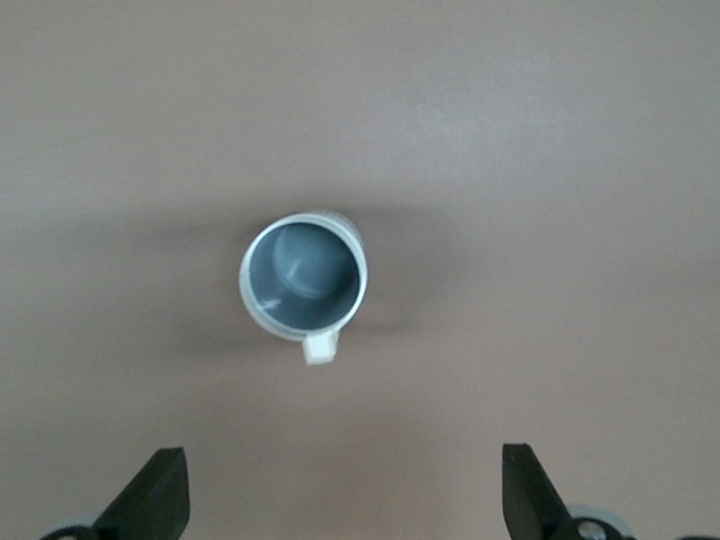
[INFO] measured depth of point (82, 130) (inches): 17.4
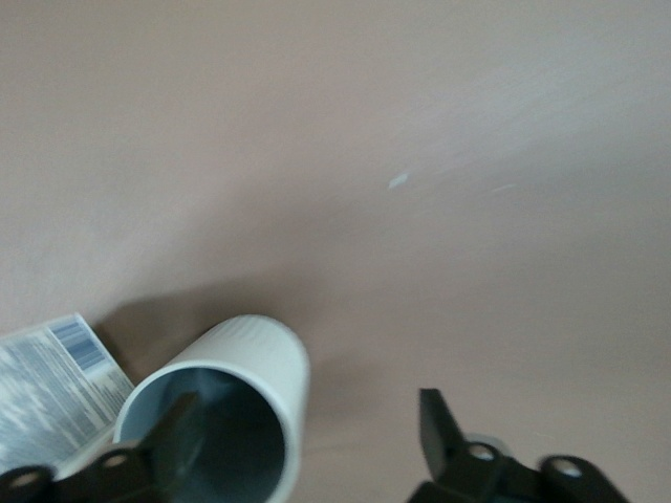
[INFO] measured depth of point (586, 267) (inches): 10.1
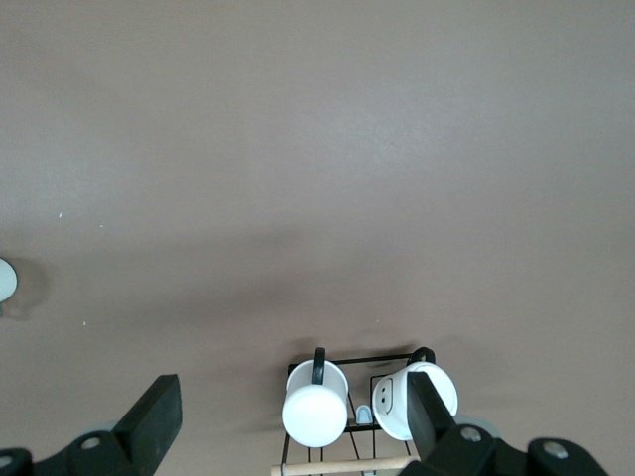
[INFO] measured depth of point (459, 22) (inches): 22.1
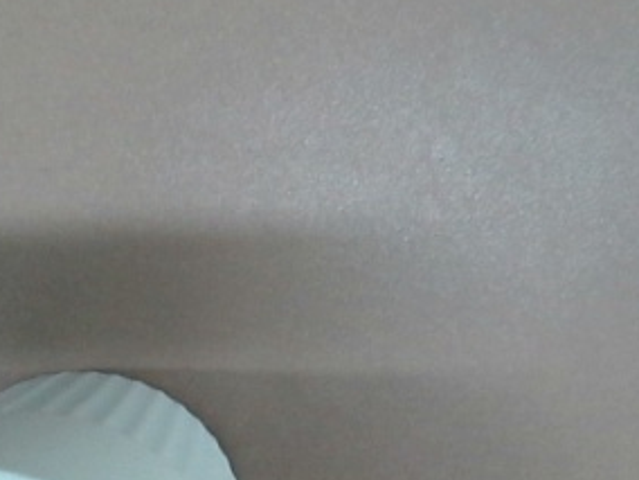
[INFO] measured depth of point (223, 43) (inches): 8.1
